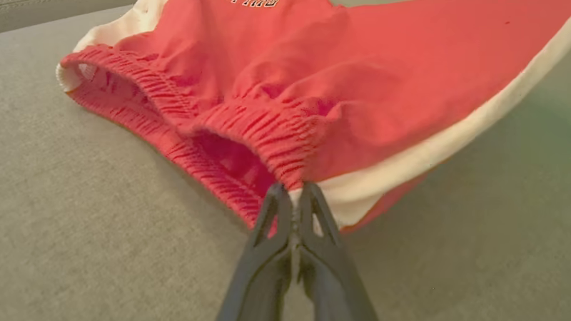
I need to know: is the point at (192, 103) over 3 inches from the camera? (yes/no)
yes
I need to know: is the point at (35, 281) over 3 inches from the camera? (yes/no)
yes
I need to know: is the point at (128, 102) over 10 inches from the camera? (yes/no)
no
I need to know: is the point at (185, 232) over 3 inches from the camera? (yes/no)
yes
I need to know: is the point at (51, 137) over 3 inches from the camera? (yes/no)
yes
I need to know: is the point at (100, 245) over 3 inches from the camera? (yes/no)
yes
